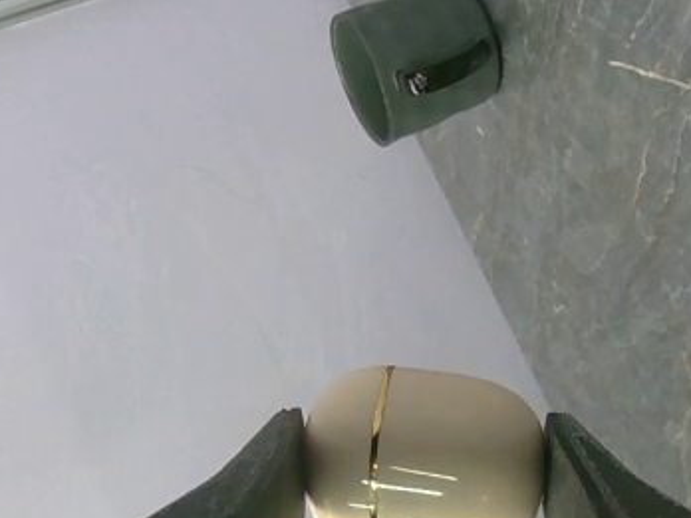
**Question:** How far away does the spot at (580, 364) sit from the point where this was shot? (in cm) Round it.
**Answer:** about 59 cm

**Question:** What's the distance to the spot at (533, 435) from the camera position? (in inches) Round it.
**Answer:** about 5 in

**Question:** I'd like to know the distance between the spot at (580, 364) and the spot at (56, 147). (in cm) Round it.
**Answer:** about 54 cm

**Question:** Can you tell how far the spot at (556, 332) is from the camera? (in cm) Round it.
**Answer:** about 61 cm

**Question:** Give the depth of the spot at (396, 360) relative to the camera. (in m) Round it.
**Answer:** about 0.78 m

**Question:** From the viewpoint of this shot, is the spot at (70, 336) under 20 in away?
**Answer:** no

